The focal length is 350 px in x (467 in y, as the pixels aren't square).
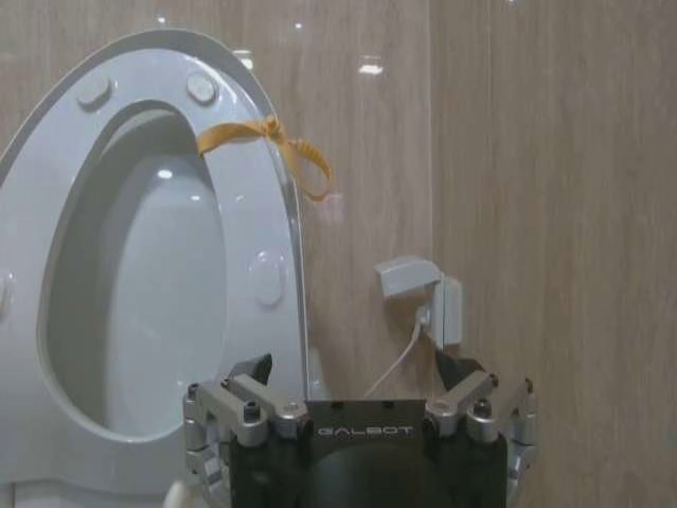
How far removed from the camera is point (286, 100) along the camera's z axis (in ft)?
2.32

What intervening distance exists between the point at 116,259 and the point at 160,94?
169 mm

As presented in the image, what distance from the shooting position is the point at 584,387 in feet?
1.07

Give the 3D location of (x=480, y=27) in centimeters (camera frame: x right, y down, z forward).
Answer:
(22.0, -26.4, 52.3)

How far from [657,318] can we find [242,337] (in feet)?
1.17

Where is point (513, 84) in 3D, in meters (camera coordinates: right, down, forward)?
(0.228, -0.167, 0.441)

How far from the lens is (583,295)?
0.33 meters

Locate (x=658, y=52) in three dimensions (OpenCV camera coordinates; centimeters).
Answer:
(24.3, -11.4, 25.5)

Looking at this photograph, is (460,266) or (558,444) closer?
(558,444)

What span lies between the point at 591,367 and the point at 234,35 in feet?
2.39

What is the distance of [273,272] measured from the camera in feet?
1.18

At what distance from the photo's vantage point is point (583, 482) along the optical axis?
1.071ft

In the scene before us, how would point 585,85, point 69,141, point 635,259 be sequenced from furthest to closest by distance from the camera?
point 69,141 > point 585,85 > point 635,259

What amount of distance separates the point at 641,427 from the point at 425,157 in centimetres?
52.0

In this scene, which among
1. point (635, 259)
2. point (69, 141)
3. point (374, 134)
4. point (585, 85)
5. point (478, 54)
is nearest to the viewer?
point (635, 259)

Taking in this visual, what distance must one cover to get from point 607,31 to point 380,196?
44.1 cm

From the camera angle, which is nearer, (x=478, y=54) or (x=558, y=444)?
(x=558, y=444)

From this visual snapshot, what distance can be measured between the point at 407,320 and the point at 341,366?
0.497 feet

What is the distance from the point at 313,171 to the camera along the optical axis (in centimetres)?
70.3

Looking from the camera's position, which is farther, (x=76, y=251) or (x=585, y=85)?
(x=76, y=251)

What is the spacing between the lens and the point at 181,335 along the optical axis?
0.44m

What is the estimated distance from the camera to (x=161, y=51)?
1.416 ft

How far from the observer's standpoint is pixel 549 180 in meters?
0.37
